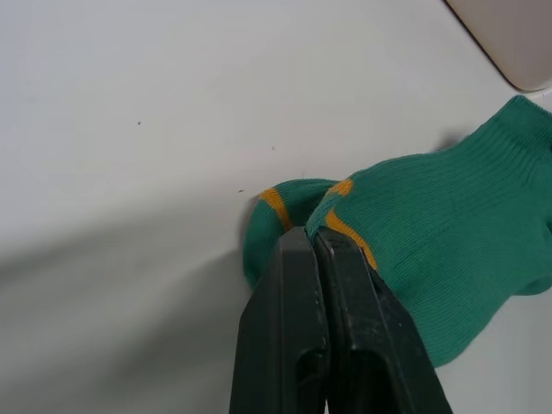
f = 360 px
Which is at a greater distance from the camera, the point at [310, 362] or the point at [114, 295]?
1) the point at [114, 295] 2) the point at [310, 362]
1)
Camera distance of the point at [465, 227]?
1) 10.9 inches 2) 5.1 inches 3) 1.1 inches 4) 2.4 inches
2)
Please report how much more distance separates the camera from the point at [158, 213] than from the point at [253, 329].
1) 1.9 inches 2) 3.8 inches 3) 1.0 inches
1)
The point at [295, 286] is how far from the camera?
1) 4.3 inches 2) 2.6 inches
2)
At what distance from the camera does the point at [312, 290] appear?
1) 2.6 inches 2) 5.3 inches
1)
